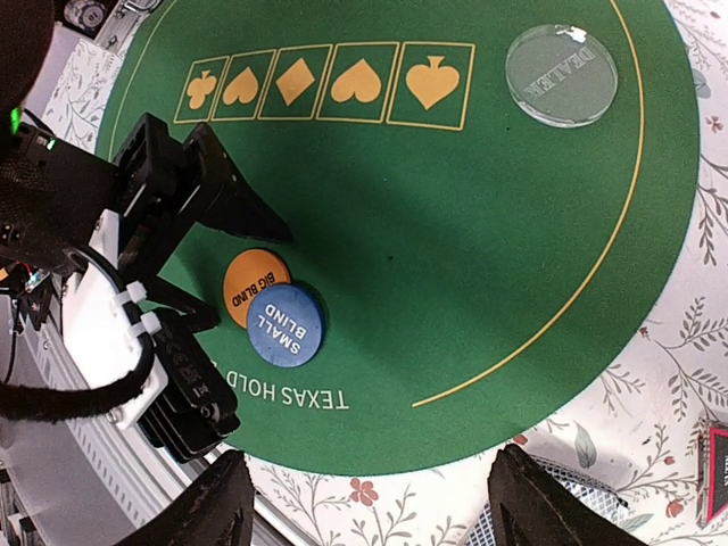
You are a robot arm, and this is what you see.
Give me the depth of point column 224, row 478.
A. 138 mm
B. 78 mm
B
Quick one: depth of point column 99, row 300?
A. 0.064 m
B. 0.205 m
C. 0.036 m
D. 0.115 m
D
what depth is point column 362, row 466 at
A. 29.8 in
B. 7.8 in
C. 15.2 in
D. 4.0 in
B
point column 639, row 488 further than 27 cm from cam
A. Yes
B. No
B
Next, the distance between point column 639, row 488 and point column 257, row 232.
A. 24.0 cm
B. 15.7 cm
A
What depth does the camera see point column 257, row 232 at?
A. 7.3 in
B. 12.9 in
A
